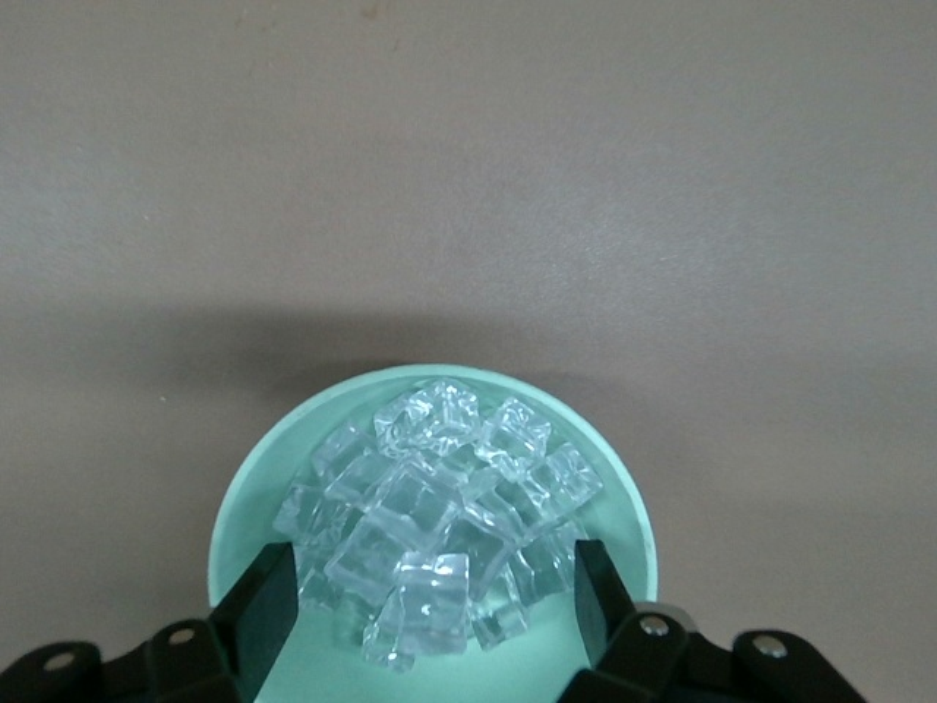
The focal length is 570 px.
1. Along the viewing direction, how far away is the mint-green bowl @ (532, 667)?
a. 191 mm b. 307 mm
a.
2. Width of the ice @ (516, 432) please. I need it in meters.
0.020 m
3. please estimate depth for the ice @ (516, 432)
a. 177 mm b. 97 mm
a.
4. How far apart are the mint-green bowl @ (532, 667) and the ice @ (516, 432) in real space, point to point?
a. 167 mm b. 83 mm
b.
